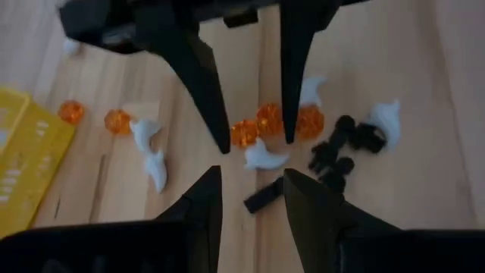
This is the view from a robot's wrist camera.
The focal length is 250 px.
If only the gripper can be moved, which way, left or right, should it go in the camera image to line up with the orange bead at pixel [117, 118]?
left
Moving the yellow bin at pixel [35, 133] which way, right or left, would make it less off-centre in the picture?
right
